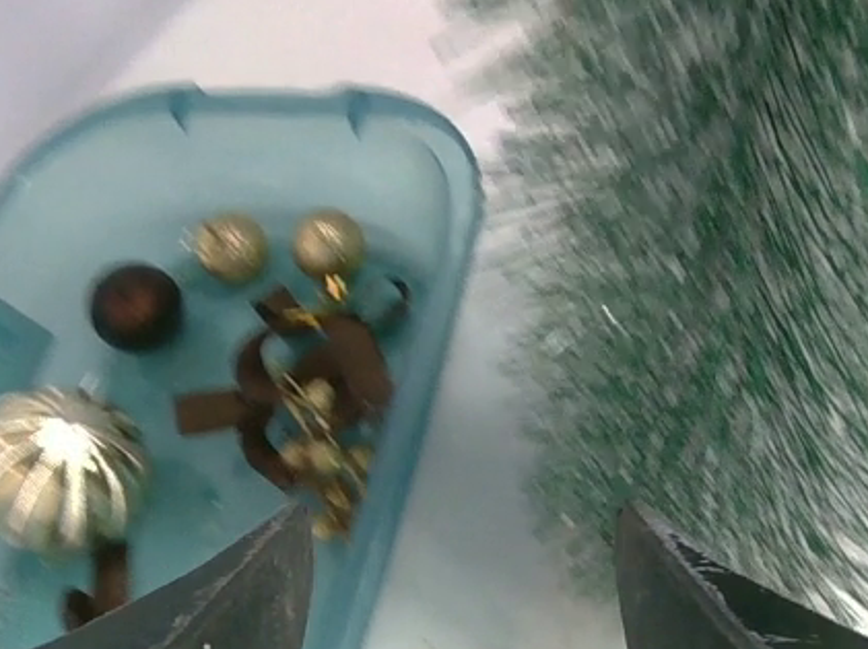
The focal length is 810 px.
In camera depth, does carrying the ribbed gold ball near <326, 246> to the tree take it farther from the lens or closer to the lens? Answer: closer
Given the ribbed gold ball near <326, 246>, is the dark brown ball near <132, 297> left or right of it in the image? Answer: left
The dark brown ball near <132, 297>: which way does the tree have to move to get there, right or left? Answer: left
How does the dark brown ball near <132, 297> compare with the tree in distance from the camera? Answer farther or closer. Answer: farther
